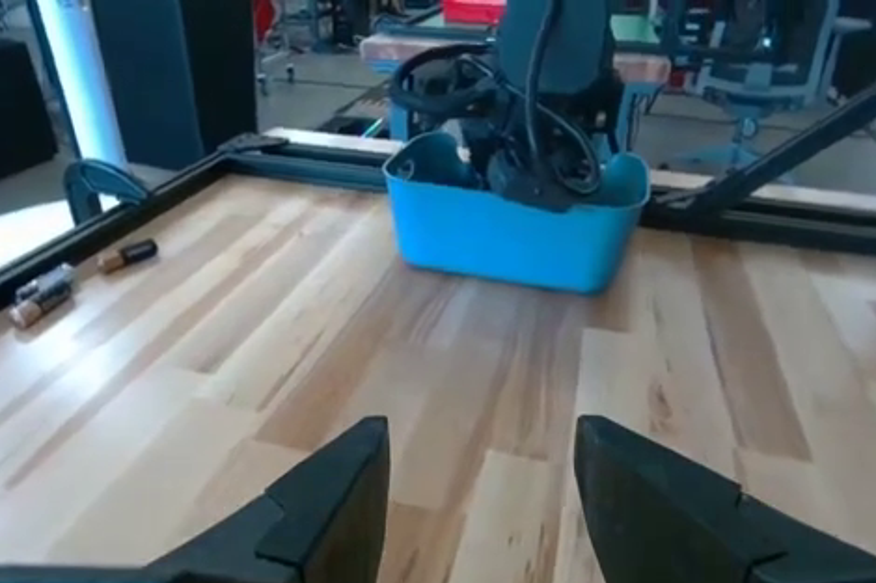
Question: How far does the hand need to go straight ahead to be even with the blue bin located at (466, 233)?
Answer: 366 millimeters.

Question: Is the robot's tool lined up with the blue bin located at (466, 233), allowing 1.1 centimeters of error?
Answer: No.

